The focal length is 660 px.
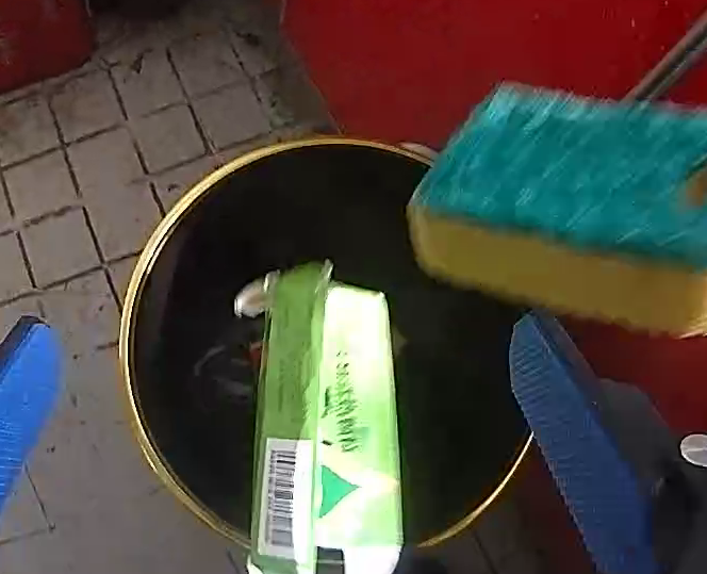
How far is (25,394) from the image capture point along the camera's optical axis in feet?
0.323

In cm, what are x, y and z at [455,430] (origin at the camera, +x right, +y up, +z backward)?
(7.4, -10.6, -46.7)

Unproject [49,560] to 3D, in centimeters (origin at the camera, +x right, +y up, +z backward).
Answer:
(-36.5, -36.8, -71.9)

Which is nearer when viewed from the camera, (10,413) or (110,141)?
(10,413)

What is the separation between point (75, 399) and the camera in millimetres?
776

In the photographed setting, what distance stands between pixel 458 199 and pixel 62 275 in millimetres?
761

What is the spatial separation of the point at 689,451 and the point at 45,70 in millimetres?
964

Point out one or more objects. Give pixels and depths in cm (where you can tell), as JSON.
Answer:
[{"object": "black round trash bin", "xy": [193, 308]}, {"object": "green-and-yellow sponge", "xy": [596, 212], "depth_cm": 15.0}, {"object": "red box", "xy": [0, 31], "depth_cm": 71.4}, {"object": "green tissue packet", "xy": [331, 414]}]

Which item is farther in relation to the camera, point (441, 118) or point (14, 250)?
point (14, 250)

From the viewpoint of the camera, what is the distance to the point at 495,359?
43.8cm

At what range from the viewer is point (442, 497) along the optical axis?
0.391 metres

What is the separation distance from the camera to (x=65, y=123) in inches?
33.86

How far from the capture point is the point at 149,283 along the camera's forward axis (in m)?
0.346

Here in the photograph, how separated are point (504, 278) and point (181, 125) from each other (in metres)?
0.810

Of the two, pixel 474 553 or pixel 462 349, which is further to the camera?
pixel 474 553

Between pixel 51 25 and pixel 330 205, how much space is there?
1.862ft

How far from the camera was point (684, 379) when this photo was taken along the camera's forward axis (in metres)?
0.397

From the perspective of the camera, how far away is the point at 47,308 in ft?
2.612
